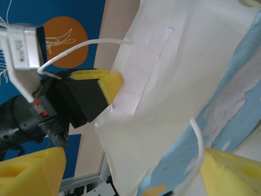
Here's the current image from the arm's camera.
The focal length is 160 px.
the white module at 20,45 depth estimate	151 mm
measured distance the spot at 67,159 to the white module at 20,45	638 mm
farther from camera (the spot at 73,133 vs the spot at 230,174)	the spot at 73,133
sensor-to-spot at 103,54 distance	598 mm
